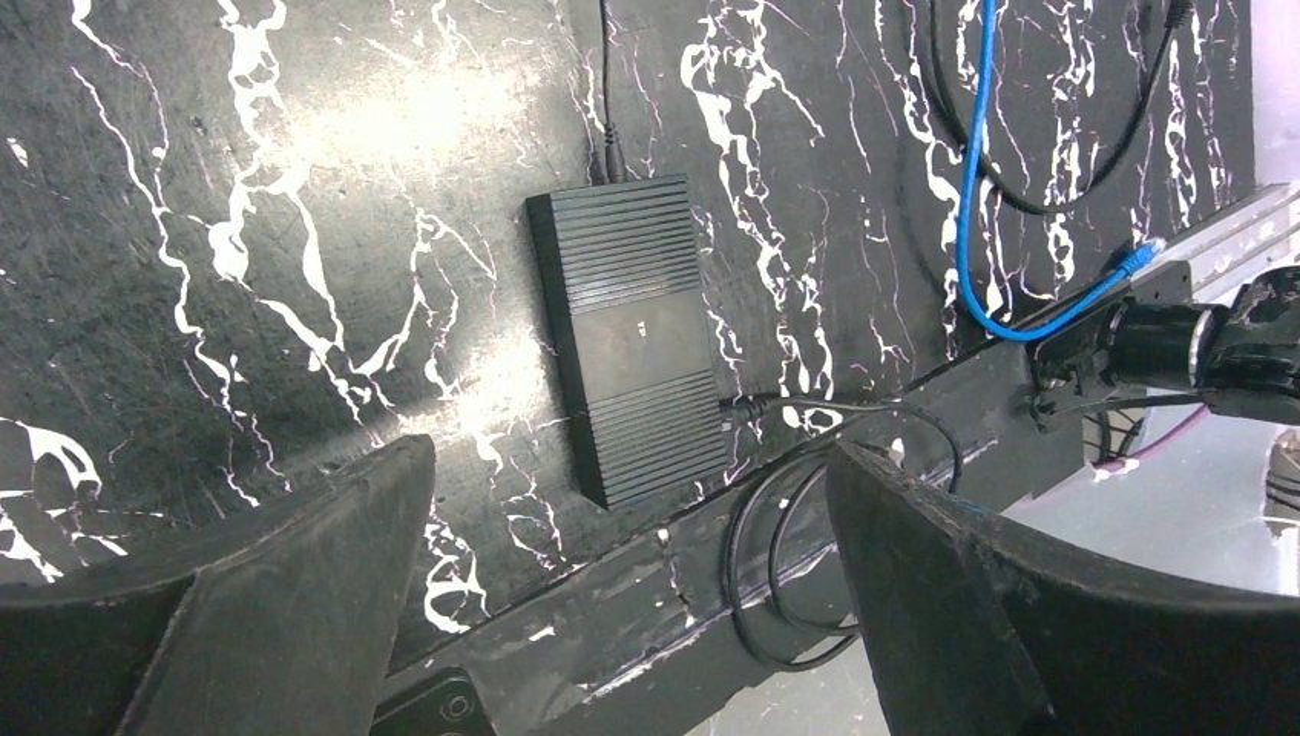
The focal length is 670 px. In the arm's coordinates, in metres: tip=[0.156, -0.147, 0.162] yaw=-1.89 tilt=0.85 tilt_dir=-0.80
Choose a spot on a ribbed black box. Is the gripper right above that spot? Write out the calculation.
Ribbed black box: pixel (610, 230)
Spot straight below the gripper: (464, 369)
Gap right in the picture ≈ 0.058 m
Gap up in the picture ≈ 0.058 m
Picture right, in the arm's axes = (cos(yaw), sin(yaw)) = (cos(-1.89), sin(-1.89)) = (-0.314, -0.949)
Picture up, in the arm's axes = (-sin(yaw), cos(yaw)) = (0.949, -0.314)
Move = gap right * picture right + gap up * picture up = 0.058 * (-0.314, -0.949) + 0.058 * (0.949, -0.314) = (0.037, -0.073) m
Goal = tip + move = (0.156, -0.147) + (0.037, -0.073) = (0.193, -0.220) m
Length of the move = sqrt(0.037^2 + (-0.073)^2) = 0.082 m
Lined up (within 0.02 m)? 0.082 >= 0.02, so no
